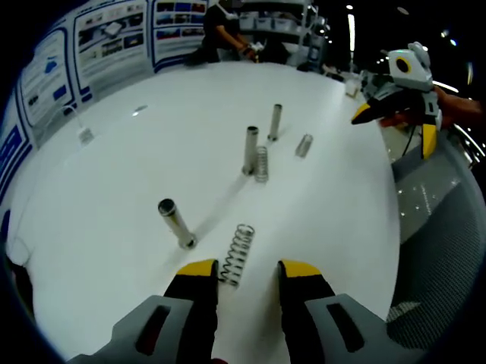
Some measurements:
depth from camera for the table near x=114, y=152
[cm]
Estimated at 20.7 centimetres.

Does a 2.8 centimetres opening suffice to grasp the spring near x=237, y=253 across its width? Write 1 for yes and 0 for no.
1

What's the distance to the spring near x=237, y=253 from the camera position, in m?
Its depth is about 0.128 metres.

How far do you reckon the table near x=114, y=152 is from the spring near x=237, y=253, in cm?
Around 26.2 centimetres.

